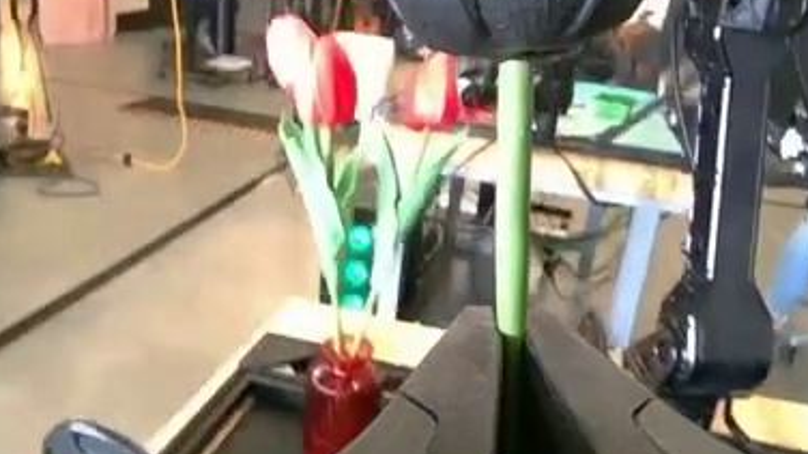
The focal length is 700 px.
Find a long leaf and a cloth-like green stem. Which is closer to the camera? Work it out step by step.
Long leaf: pixel (314, 186), depth ≈ 38.8 cm
Cloth-like green stem: pixel (514, 74), depth ≈ 9.4 cm
Depths: 9.4 < 38.8
Answer: cloth-like green stem
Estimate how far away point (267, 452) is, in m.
0.542
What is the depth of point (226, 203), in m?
3.432
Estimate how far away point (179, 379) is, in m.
2.064
